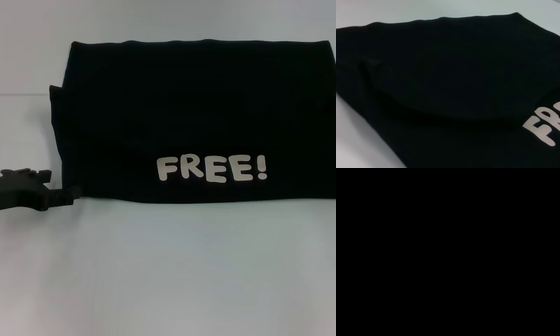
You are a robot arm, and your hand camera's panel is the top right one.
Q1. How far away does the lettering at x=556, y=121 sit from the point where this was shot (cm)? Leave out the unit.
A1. 33.3

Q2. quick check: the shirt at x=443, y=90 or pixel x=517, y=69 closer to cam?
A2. shirt at x=443, y=90

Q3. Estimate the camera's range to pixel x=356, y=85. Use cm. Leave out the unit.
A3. 31.2

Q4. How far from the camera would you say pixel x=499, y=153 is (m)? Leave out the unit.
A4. 0.268

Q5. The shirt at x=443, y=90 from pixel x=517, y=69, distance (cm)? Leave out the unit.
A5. 15.5

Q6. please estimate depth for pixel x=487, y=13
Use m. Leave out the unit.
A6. 0.644

